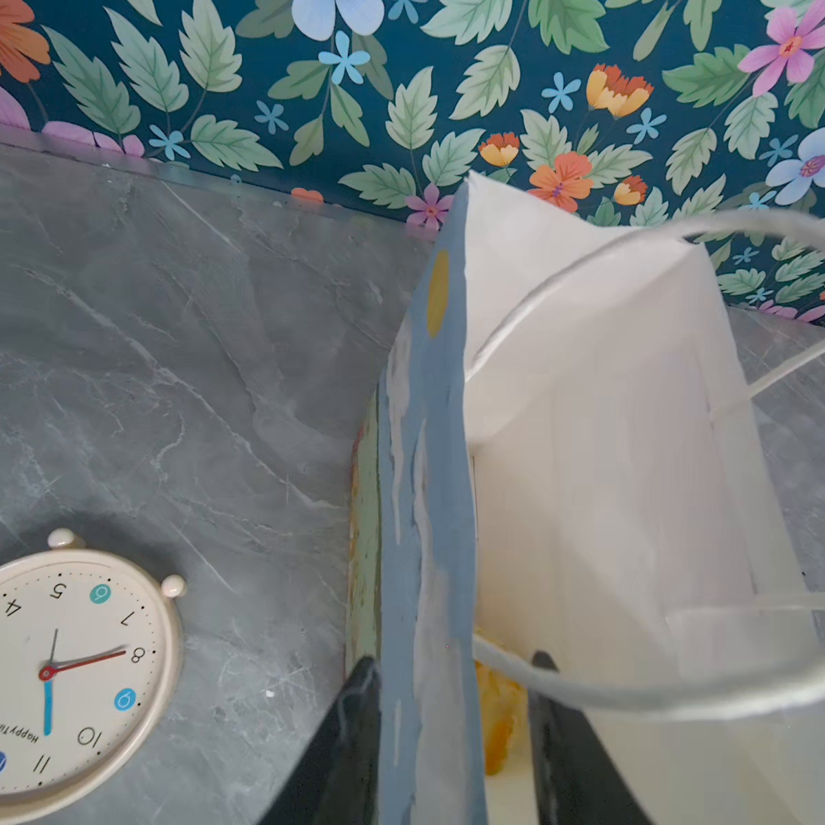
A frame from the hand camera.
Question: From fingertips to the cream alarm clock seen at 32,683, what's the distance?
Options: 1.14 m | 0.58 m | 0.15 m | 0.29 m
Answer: 0.29 m

